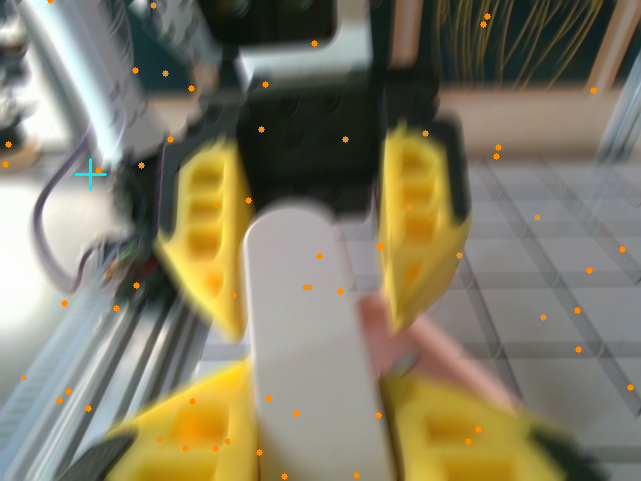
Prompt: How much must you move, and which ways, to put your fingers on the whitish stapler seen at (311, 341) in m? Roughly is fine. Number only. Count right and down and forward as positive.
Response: 0.00, -0.02, -0.01

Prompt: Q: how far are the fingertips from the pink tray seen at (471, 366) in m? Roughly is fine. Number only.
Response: 0.28

